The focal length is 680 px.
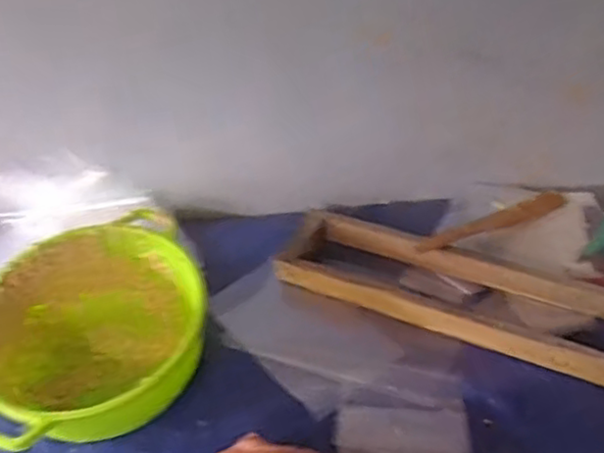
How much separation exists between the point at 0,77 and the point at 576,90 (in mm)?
663

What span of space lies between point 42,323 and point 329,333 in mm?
298

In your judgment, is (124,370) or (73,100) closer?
(124,370)

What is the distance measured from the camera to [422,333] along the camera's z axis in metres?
0.692

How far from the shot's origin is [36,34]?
718mm

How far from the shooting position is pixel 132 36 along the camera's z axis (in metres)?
0.719

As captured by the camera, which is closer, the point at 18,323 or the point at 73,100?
the point at 18,323

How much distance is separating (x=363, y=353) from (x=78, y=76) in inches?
16.74

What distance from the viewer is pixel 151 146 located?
0.797 m

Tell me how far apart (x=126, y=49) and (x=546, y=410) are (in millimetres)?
550

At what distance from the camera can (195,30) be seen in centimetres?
70.6

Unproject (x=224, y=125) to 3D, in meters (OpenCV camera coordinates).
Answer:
(-0.087, -0.113, 0.767)

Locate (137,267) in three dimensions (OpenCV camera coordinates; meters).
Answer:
(-0.170, 0.042, 0.718)

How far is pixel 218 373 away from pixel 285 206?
240 millimetres

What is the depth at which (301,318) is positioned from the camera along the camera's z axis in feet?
2.369

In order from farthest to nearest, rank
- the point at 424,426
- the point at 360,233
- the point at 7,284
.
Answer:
the point at 360,233 → the point at 7,284 → the point at 424,426

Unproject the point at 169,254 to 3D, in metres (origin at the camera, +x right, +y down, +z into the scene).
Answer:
(-0.131, 0.027, 0.684)

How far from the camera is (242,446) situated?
57.3cm

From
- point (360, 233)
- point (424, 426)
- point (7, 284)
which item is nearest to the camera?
point (424, 426)

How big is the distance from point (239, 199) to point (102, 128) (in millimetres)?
177

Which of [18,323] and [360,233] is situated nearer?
[18,323]

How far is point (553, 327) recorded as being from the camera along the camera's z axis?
70.1 centimetres

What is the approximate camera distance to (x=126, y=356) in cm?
69.6
